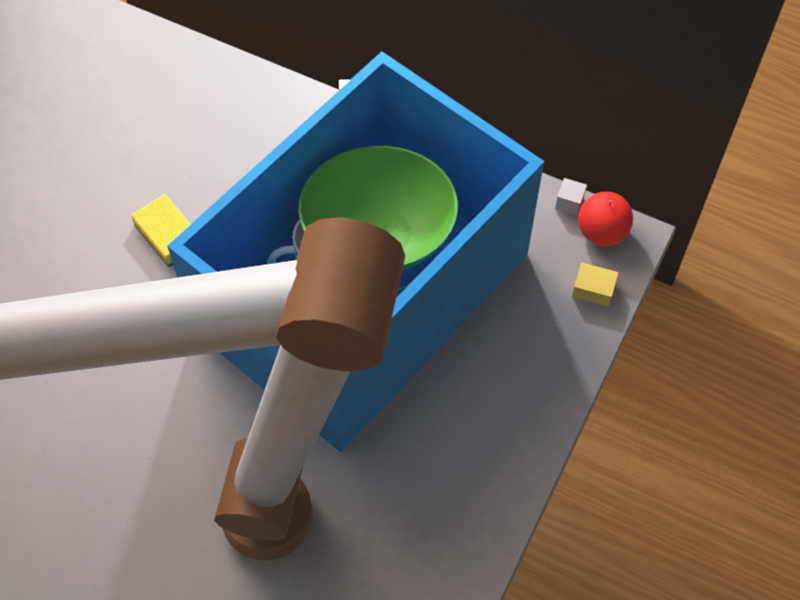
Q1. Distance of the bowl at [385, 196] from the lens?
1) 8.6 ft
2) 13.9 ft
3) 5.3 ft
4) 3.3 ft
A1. 3

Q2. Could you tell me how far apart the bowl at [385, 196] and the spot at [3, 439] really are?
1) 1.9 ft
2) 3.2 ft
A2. 1

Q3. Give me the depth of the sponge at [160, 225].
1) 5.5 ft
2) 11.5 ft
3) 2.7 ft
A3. 1

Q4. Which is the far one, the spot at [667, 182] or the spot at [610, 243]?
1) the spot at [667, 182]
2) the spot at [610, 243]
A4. 1

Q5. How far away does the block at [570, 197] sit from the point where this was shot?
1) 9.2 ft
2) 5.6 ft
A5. 2

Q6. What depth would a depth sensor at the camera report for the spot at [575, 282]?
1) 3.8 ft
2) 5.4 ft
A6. 2

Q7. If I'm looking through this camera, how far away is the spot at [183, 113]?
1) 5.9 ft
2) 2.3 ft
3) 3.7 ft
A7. 1

